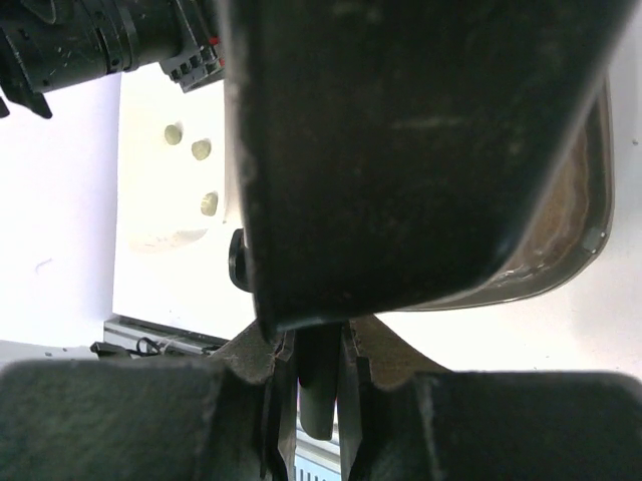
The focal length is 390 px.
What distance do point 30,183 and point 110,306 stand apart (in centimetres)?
28.0

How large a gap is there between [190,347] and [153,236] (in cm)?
18.4

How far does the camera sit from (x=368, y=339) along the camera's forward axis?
0.309ft

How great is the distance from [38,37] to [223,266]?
350mm

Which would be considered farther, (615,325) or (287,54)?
(615,325)

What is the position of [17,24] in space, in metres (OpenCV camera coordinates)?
(-0.174, -0.123, 0.221)

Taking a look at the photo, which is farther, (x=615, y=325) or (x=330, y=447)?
(x=330, y=447)

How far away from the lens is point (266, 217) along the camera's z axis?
0.05 metres

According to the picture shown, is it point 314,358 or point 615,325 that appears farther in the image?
point 615,325

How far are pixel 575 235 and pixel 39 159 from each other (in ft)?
2.83

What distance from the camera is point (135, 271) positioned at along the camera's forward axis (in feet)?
2.35

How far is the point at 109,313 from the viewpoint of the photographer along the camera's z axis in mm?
818

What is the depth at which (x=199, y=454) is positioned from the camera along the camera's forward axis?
0.03m

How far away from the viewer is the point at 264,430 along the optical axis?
0.173 feet

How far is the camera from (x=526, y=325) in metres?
0.29

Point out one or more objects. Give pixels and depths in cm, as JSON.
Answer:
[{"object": "scoop", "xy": [401, 150], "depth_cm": 4.8}]

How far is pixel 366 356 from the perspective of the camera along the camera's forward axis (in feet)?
0.27

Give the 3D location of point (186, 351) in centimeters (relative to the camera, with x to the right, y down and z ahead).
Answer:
(-20.6, 16.6, 58.2)
